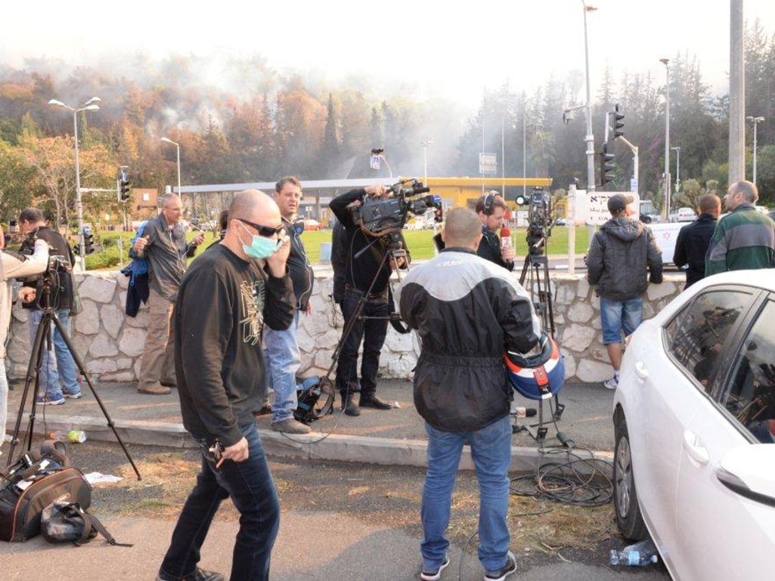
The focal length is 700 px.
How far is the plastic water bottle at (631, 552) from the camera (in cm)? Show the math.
Edge pixels: (609, 562), (656, 550)
Actual size ~ 25.5 cm
Size in pixels = sqrt((656 - 609)**2 + (562 - 550)**2) = 49 px
Depth = focal length * actual size / size in pixels = 700 * 25.5 / 49 = 364.3 cm
